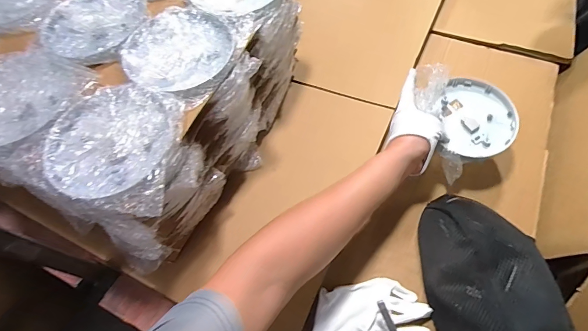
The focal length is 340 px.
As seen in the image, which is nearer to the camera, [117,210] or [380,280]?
[117,210]

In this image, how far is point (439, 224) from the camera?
0.48 meters

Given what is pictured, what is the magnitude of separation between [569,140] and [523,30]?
26.8 centimetres

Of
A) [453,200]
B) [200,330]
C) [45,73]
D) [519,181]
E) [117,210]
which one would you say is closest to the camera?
[200,330]

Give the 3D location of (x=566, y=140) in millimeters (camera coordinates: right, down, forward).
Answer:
(433, -39, 539)

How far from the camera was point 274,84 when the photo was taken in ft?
1.81

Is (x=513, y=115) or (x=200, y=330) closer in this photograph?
(x=200, y=330)

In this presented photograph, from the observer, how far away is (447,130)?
0.51 m

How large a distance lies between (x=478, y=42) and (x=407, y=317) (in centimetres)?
54.8

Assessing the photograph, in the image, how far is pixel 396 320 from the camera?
44.3 centimetres

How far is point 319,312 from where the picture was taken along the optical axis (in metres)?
0.45

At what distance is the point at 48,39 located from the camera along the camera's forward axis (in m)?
0.44

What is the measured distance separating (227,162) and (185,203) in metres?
0.11

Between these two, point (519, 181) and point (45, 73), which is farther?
point (519, 181)

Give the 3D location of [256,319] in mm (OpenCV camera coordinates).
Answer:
(-35, 141, 311)

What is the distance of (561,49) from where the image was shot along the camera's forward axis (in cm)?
64.2

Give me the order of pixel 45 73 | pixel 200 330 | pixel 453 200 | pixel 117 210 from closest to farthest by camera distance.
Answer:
pixel 200 330
pixel 117 210
pixel 45 73
pixel 453 200

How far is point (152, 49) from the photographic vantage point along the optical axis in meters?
0.42

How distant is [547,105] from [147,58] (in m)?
0.65

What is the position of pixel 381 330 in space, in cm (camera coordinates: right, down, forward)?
(11.3, 21.4, 43.8)

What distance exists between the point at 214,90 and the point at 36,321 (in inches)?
31.51

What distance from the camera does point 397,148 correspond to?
43.7 centimetres

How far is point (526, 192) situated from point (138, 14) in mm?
620
